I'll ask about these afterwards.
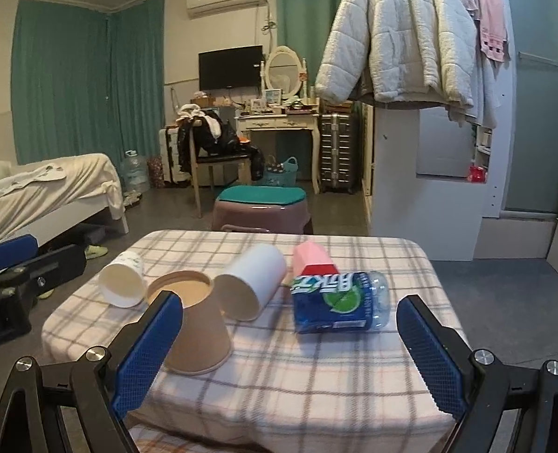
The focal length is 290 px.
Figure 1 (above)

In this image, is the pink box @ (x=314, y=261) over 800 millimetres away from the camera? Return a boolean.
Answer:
false
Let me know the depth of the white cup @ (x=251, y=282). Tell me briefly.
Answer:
The depth is 334 millimetres.
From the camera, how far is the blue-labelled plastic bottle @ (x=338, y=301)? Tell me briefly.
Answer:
Estimated at 299 millimetres.
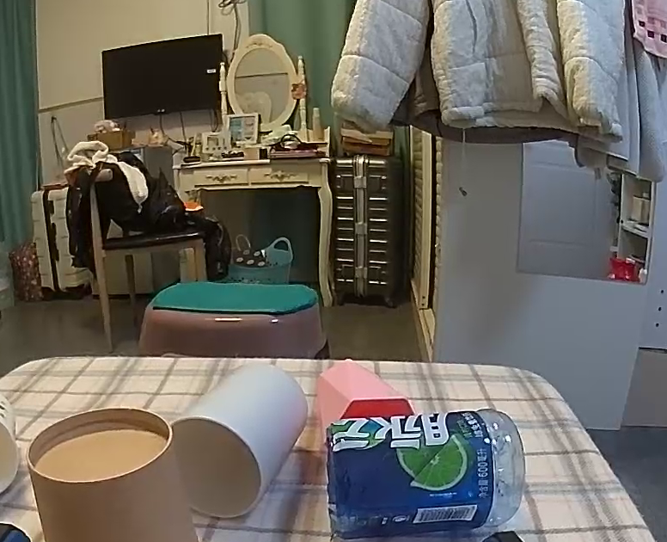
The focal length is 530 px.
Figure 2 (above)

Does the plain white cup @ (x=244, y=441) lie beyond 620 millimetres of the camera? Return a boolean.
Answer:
false
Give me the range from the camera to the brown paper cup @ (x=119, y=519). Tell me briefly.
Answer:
Roughly 196 millimetres from the viewpoint.
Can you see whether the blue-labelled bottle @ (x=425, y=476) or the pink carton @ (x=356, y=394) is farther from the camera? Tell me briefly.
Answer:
the pink carton
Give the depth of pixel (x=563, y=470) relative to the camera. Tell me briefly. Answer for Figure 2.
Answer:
Around 347 millimetres.
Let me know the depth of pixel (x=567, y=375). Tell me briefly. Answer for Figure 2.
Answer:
That's 1371 millimetres.
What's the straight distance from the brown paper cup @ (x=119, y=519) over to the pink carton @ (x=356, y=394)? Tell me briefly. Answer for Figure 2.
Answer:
About 180 millimetres apart.
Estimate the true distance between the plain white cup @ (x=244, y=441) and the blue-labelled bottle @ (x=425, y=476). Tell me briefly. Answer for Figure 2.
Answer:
I'd say 102 millimetres.
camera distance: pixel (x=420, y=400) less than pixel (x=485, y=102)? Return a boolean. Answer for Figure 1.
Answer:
true
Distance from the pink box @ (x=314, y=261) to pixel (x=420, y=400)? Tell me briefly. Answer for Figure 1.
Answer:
215 millimetres
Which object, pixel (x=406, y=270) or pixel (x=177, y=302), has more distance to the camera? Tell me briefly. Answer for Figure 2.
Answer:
Pixel (x=406, y=270), by depth.
